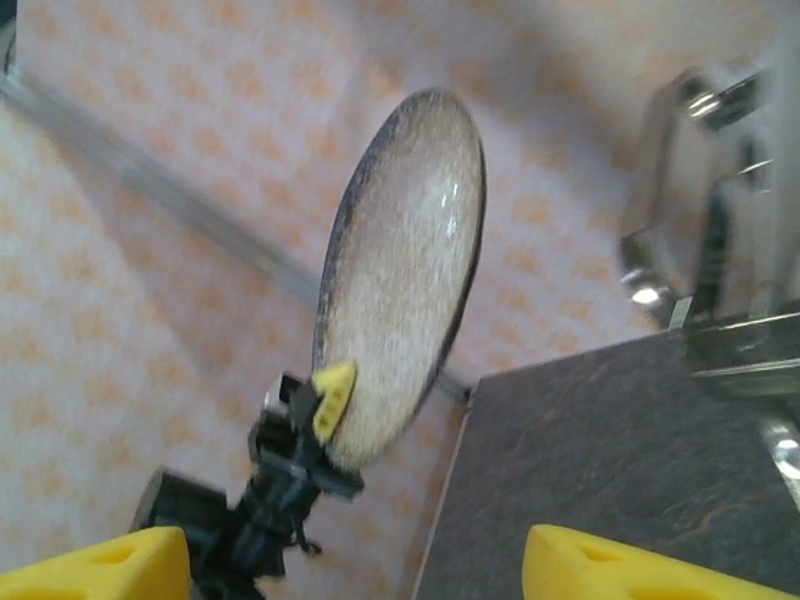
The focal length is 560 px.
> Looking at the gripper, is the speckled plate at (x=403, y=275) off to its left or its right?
right
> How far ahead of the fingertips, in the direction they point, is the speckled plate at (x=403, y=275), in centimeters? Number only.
31.2
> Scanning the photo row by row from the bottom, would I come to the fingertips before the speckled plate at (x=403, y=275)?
yes
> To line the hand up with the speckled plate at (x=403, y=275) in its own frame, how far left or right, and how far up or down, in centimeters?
right by 3.5; down by 6.1
